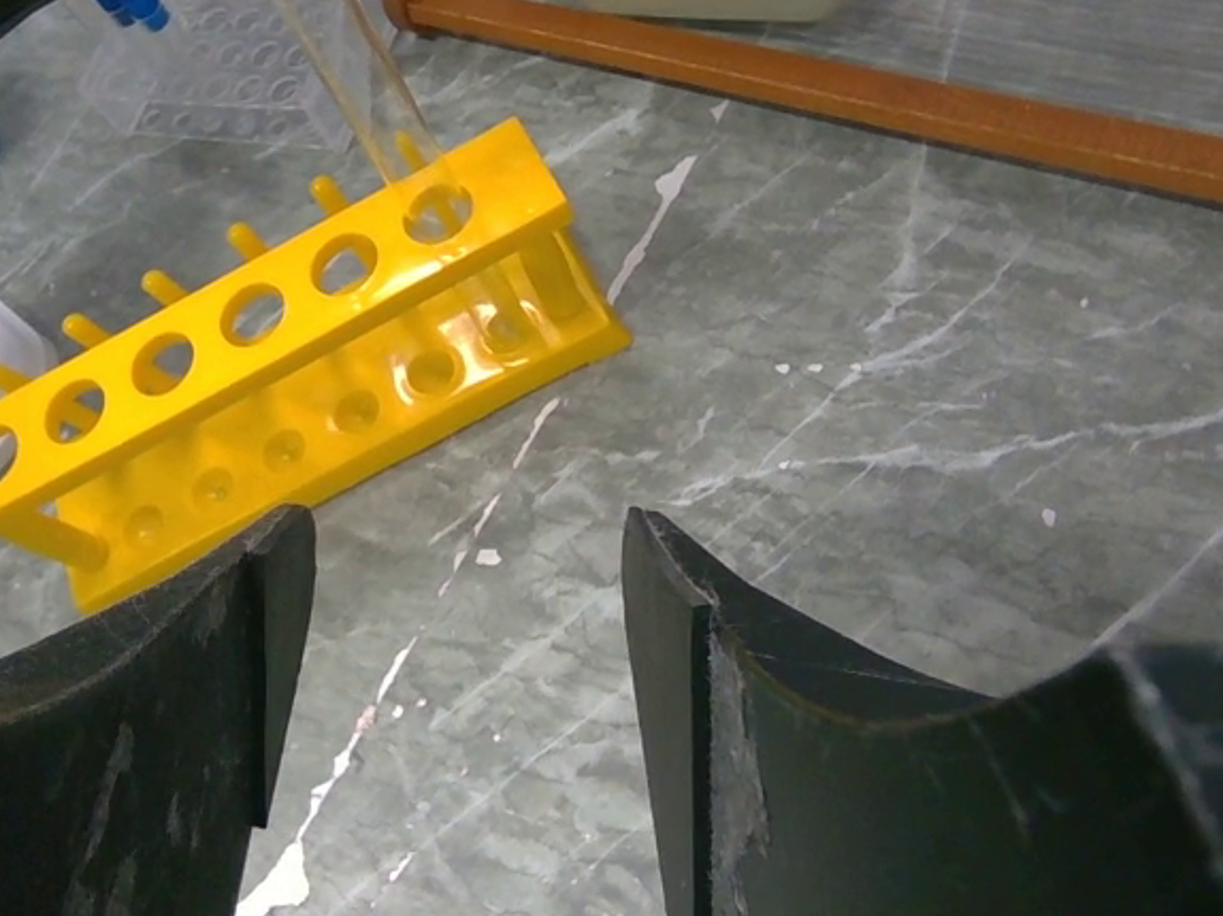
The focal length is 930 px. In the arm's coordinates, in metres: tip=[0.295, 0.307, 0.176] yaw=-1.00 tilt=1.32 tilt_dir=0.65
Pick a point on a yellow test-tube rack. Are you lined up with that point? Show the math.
Yellow test-tube rack: pixel (224, 444)
Where the gripper would land if lowered straight down: (631, 691)
Offset right in the picture ≈ -0.149 m
Offset up in the picture ≈ 0.095 m
Picture right, in the arm's axes = (cos(yaw), sin(yaw)) = (cos(-1.00), sin(-1.00)) = (0.540, -0.841)
Picture up, in the arm's axes = (-sin(yaw), cos(yaw)) = (0.841, 0.540)
Move = offset right * picture right + offset up * picture up = -0.149 * (0.540, -0.841) + 0.095 * (0.841, 0.540) = (-0.001, 0.177) m
New position = tip + move = (0.295, 0.307) + (-0.001, 0.177) = (0.294, 0.484) m
Distance to move = sqrt((-0.001)^2 + 0.177^2) = 0.177 m
Lined up (within 0.02 m)? 0.177 >= 0.02, so no
